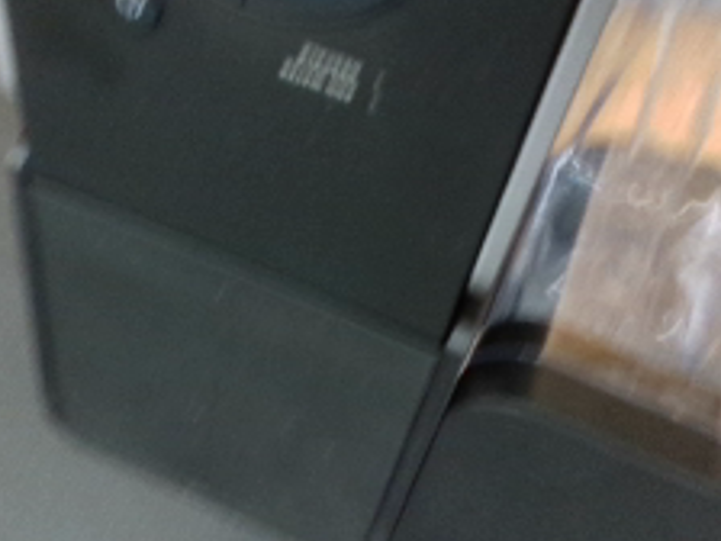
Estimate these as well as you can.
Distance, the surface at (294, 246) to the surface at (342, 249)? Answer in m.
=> ~0.012 meters
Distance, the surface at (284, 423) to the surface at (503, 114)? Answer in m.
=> ~0.134 meters
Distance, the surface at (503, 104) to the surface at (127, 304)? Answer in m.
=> ~0.133 meters
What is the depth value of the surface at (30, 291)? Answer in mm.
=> That's 277 millimeters.
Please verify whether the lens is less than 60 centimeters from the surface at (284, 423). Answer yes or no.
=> Yes.
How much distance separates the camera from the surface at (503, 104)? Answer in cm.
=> Estimated at 17.1 centimeters.
